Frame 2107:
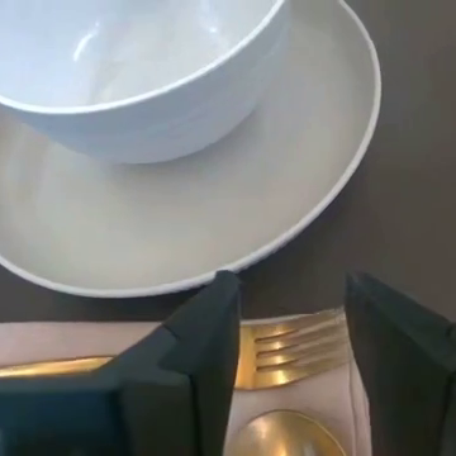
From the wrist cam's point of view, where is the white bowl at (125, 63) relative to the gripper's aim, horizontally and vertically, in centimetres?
8.5 centimeters to the left, 6.2 centimeters up
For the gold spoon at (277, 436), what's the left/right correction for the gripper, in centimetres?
0.3 centimeters to the left
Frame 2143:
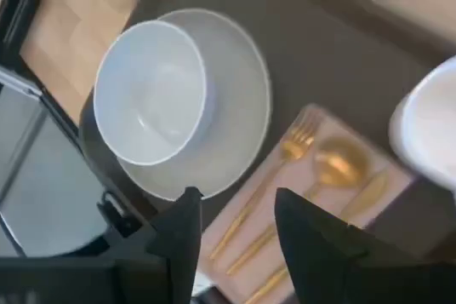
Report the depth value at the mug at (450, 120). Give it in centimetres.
18.6 centimeters
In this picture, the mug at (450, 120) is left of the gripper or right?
right
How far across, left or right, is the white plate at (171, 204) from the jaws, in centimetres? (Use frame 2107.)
5.4 centimeters to the left
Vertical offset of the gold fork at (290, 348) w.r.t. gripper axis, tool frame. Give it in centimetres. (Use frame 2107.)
4.5 centimeters down
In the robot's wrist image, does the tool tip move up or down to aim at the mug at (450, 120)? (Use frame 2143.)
up
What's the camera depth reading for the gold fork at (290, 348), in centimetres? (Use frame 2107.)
16.1 centimeters
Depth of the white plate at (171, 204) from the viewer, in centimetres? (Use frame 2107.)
20.8 centimeters
